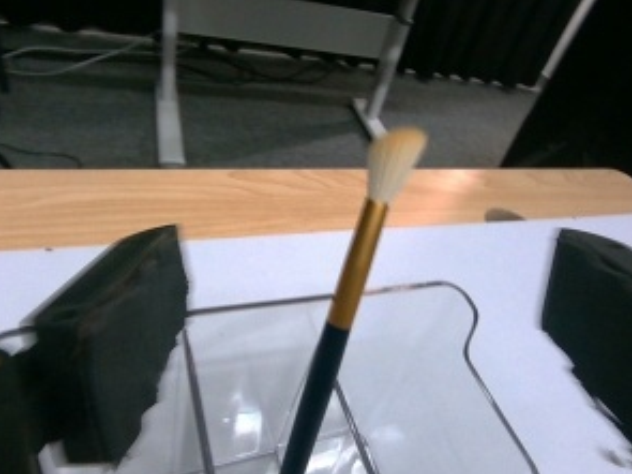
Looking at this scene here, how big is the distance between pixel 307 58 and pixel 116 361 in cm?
220.5

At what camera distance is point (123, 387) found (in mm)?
69

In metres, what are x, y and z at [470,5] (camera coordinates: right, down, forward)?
(0.690, -1.036, 2.068)

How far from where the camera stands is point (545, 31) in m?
2.279

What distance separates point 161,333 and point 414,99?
7.085 ft

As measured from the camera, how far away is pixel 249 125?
63.66 inches

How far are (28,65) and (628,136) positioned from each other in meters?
1.854

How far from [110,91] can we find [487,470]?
172.2cm

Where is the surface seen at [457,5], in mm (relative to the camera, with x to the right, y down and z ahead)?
(629, -1030, 2058)

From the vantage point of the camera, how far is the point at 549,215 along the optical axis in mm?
434

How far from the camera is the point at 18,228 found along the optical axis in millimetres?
278

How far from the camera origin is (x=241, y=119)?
5.358 ft

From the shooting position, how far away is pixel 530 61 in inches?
94.22

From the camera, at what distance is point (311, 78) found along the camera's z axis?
2002 millimetres

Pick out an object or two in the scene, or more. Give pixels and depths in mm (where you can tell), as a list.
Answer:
- clear organizer [465, 335]
- makeup brush [350, 292]: 129 mm

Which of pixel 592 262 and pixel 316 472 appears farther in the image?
pixel 316 472

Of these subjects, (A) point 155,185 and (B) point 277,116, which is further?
(B) point 277,116

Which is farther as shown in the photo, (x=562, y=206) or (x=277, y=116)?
(x=277, y=116)
